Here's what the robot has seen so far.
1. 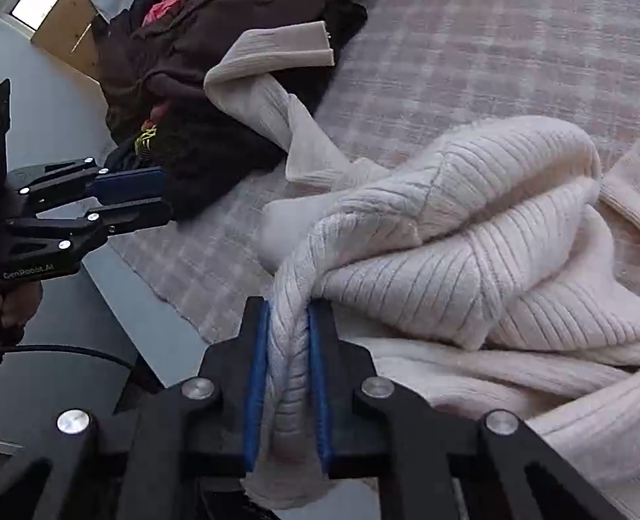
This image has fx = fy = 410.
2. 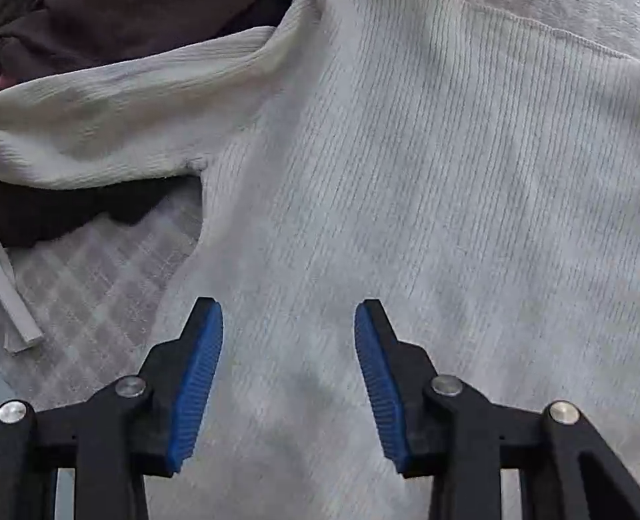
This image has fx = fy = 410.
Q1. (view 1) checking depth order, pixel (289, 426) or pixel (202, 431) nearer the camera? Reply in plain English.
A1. Pixel (202, 431), I think.

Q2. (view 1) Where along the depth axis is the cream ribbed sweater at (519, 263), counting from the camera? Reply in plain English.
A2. Maybe 11.5 cm.

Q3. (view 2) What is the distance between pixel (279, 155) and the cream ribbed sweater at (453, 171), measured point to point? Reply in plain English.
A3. Just about 10.8 cm.

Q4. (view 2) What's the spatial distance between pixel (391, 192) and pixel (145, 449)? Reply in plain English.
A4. About 19.9 cm, straight-line.

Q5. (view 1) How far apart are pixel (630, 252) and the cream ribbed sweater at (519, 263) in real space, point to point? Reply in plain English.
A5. It's about 14.9 cm.

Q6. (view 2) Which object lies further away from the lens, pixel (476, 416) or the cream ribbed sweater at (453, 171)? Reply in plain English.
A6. The cream ribbed sweater at (453, 171) lies farther out.

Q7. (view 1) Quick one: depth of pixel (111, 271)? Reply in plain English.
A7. It's roughly 56.6 cm from the lens.

